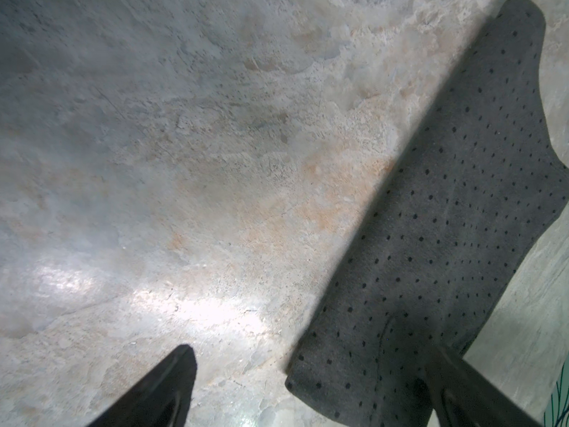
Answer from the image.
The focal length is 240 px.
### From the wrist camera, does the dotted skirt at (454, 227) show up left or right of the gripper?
Right

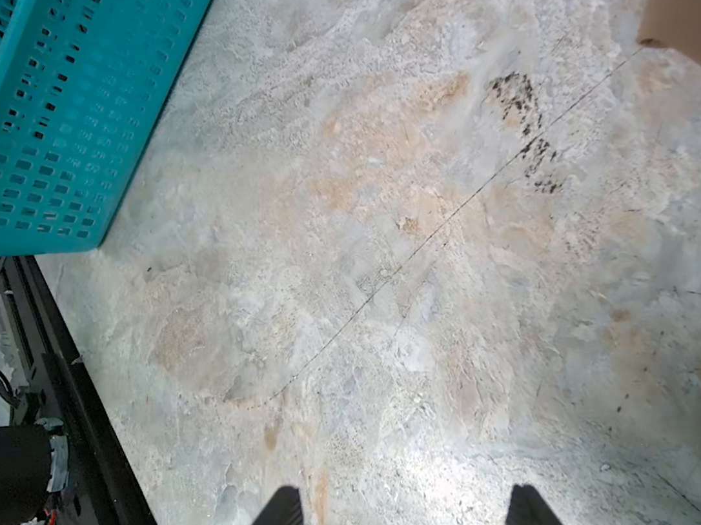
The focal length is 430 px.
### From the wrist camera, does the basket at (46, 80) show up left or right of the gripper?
Left

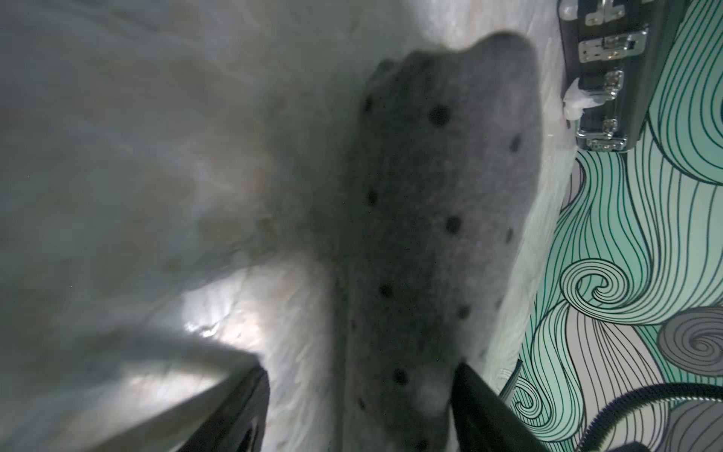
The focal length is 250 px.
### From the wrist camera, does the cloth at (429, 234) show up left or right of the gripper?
Right

